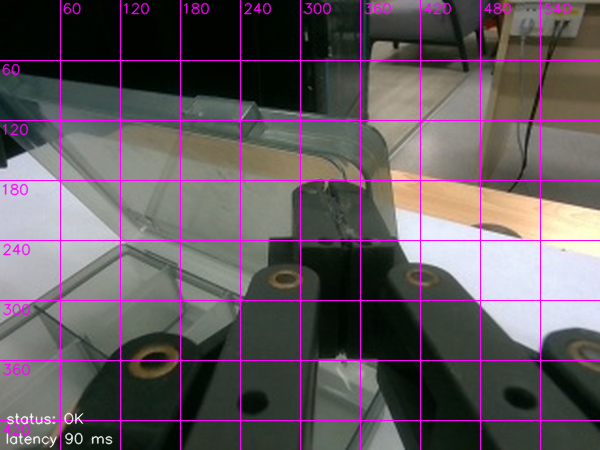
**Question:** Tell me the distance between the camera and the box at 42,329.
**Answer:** About 23.9 centimetres from the camera.

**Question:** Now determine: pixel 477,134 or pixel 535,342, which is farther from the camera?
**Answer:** Looks like pixel 477,134.

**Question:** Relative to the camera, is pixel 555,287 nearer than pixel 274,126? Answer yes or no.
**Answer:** no

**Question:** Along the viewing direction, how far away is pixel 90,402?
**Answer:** It's about 5.1 centimetres away.

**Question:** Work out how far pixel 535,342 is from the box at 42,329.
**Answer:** That's roughly 28.9 centimetres.

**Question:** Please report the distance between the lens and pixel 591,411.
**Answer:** Close to 5.2 centimetres.

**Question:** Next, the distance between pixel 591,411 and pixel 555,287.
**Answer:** I'd say 25.5 centimetres.

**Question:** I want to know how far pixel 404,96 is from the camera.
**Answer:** Close to 263.6 centimetres.

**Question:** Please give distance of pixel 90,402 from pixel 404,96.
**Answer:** The distance is about 281.1 centimetres.

